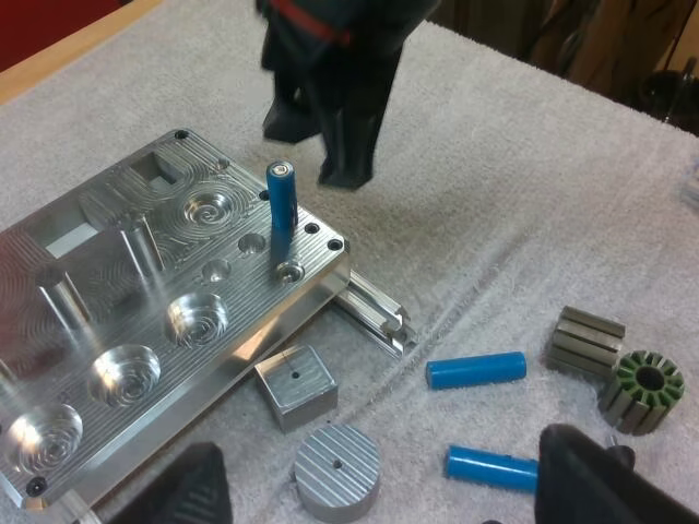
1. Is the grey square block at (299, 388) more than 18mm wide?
Yes.
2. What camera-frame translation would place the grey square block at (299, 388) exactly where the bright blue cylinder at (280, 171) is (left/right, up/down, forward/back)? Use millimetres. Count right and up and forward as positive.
[-13, 136, 9]
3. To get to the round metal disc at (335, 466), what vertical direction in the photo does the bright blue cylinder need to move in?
down
